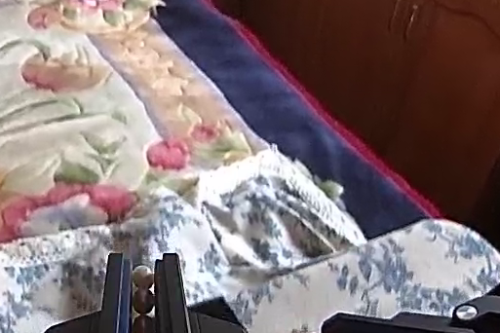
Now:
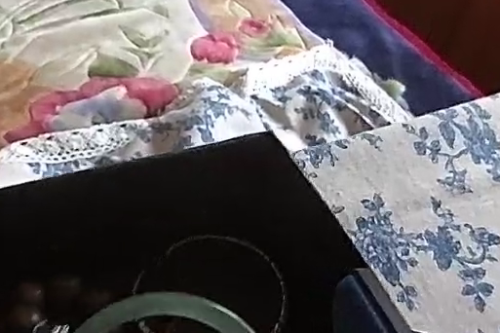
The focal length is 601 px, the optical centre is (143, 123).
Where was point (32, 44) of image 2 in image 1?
[1, 149]
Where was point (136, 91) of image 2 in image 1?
[98, 198]
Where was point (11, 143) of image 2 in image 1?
out of view
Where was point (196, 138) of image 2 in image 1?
[153, 249]
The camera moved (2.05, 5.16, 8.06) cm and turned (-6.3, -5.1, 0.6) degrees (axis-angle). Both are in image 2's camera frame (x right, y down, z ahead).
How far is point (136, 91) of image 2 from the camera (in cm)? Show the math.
In image 1: (98, 198)
Lens distortion: small
Corrected for the turn = (98, 198) rotated by (6.3, 5.1, -0.6) degrees = (152, 132)
Shift in y = 132 − 91 = 41 px
Pixels from centre = 132 − 123 = 9 px
Depth = (focal length × move down − pixels from centre × move ahead) / shift = (601 × 5.16 − 9 × 8.06) / 41 = (3101.16 − 72.54) / 41 = 3028.62 / 41 = 73.9 cm
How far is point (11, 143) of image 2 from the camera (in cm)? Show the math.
In image 1: out of view, so can't triangulate
Depth by eye ≈ 66.5 cm
